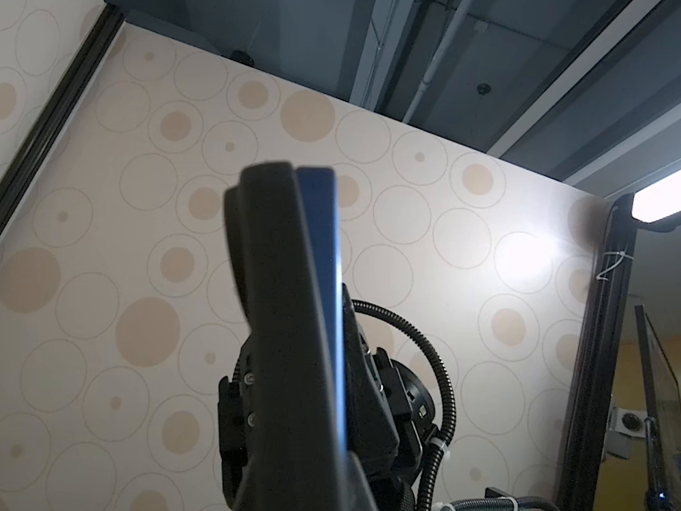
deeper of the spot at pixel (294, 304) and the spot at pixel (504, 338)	spot at pixel (504, 338)
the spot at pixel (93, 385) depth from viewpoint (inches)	28.0
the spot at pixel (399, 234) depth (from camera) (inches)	32.4
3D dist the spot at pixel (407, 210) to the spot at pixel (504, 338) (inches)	10.1
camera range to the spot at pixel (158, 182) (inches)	31.2
